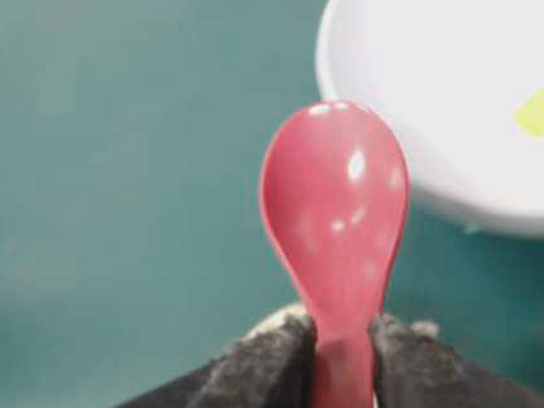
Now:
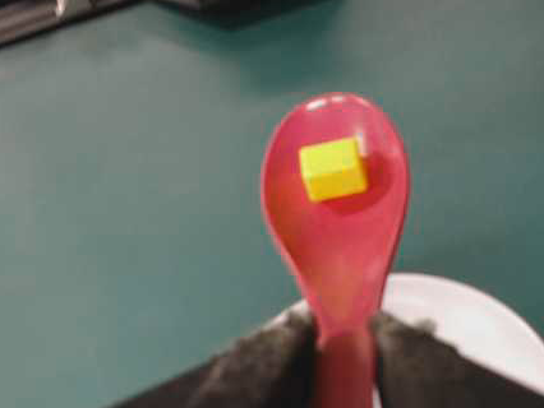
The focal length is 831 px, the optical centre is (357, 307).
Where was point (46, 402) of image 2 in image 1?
[128, 39]
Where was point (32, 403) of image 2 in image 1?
[112, 39]
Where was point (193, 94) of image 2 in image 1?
out of view
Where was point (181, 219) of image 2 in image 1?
out of view
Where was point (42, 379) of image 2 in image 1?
[125, 18]
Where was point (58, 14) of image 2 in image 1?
out of view
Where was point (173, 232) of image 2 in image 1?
out of view
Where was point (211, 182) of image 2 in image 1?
out of view
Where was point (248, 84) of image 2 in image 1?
out of view
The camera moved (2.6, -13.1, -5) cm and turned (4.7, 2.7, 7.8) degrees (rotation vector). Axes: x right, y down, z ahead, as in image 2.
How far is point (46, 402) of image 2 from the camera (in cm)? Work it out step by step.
In image 1: (128, 39)
Lens distortion: small
Corrected for the turn = (128, 39) rotated by (-4.7, -2.7, -7.8) degrees = (61, 145)
Parallax in y = 145 − 402 = -257 px
Pixels from centre = 145 − 307 = -162 px
Depth = (focal length × move down − pixels from centre × move ahead) ÷ parallax = (831 × (-13.1) − (-162) × (-5)) ÷ (-257) = (-10886.1 − 810) ÷ (-257) = -11696.1 ÷ (-257) = 45.5 cm
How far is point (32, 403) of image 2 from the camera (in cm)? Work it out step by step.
In image 1: (112, 39)
Lens distortion: small
Corrected for the turn = (112, 39) rotated by (-4.7, -2.7, -7.8) degrees = (45, 146)
Parallax in y = 146 − 403 = -257 px
Pixels from centre = 146 − 307 = -161 px
Depth = (focal length × move down − pixels from centre × move ahead) ÷ parallax = (831 × (-13.1) − (-161) × (-5)) ÷ (-257) = (-10886.1 − 805) ÷ (-257) = -11691.1 ÷ (-257) = 45.5 cm
